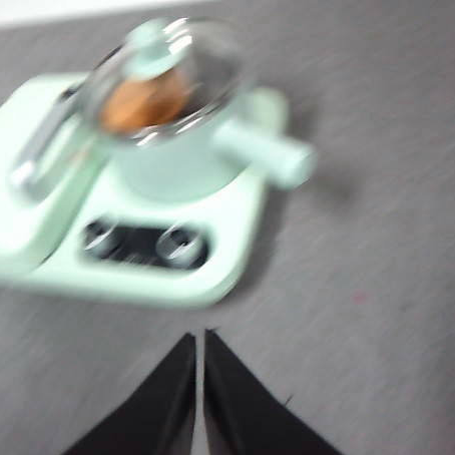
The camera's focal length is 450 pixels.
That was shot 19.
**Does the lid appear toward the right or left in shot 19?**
left

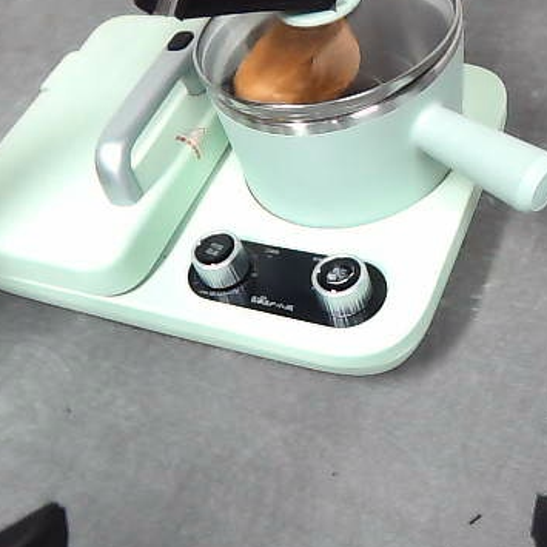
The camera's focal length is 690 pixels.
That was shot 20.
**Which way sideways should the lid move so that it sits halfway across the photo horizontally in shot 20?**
right

